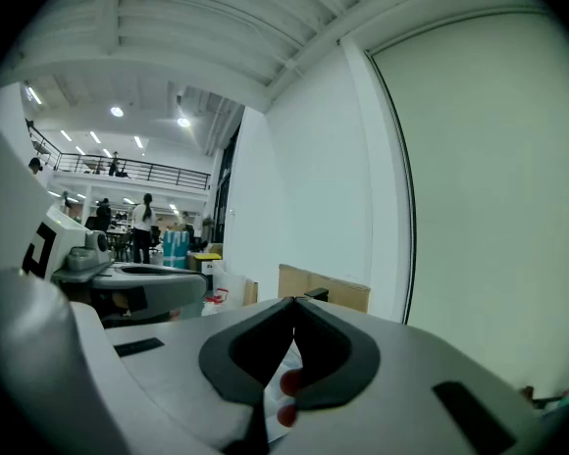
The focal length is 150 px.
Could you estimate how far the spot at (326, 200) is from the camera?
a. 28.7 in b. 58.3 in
a. 28.7 in
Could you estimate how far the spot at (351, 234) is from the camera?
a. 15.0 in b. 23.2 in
b. 23.2 in
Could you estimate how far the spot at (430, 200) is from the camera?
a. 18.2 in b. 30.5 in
a. 18.2 in
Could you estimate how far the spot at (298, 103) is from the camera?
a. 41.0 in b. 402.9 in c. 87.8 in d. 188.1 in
a. 41.0 in
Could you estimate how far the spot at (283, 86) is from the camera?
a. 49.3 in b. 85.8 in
a. 49.3 in
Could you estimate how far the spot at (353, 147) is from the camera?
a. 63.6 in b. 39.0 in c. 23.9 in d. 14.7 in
c. 23.9 in
